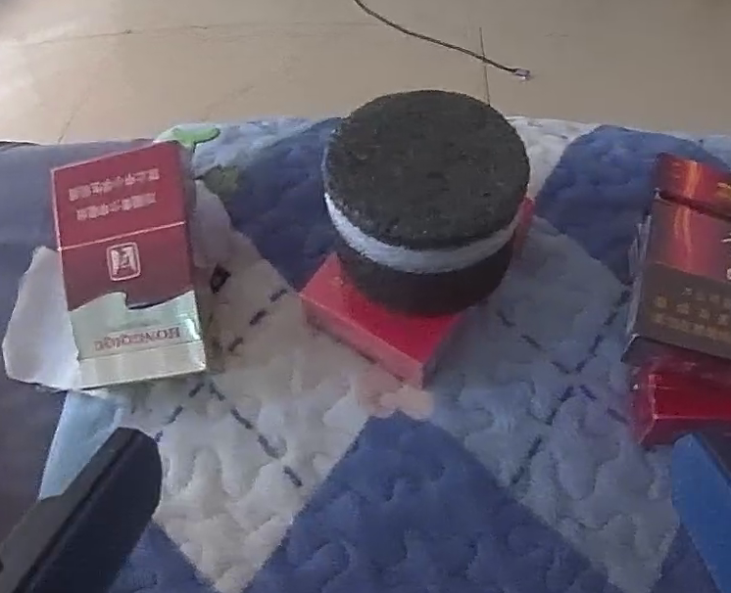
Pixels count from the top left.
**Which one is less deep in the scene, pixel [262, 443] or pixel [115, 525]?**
pixel [115, 525]

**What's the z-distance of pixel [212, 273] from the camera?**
24.7 centimeters

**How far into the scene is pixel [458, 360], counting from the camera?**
23.4 centimeters

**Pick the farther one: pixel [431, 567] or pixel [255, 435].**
pixel [255, 435]

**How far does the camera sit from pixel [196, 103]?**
109.3 centimeters

